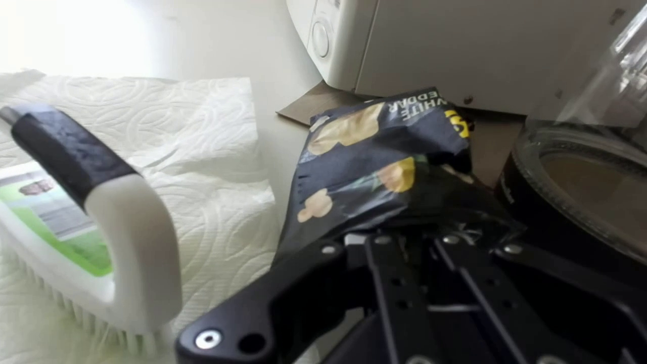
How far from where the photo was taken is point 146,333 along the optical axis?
12.1 centimetres

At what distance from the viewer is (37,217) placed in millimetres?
141

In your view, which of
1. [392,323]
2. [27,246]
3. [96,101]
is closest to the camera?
[392,323]

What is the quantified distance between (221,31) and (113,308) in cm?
41.1

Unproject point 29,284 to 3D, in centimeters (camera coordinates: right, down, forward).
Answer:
(-11.7, 4.0, 14.6)

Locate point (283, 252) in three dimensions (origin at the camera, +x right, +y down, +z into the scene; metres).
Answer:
(-0.017, 0.029, 0.153)

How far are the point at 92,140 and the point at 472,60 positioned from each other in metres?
0.327

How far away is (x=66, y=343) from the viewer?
129 millimetres

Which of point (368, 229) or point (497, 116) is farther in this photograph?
point (497, 116)

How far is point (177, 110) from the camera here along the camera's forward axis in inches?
10.45

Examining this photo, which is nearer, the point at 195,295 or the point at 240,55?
the point at 195,295

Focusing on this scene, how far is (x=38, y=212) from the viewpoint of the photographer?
0.143 meters

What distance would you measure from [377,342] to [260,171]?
132mm

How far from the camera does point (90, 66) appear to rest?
1.016ft

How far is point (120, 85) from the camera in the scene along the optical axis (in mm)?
277

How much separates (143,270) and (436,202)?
4.05 inches

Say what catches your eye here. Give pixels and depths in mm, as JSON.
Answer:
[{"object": "white paper towel", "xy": [218, 127], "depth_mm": 233}, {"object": "black packet", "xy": [354, 171], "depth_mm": 166}]

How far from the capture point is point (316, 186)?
0.171 m
